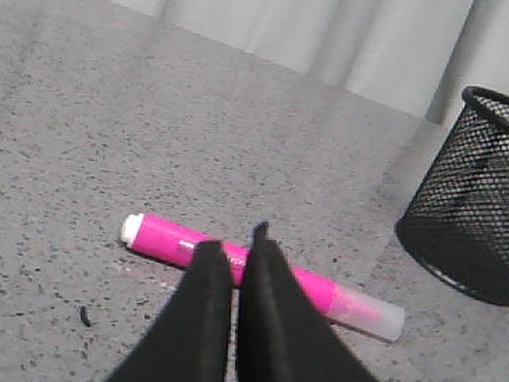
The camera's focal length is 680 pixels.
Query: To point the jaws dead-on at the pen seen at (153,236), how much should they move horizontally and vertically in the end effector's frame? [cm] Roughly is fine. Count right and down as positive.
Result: (-3, 9)
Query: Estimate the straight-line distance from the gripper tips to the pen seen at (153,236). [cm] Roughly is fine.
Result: 18
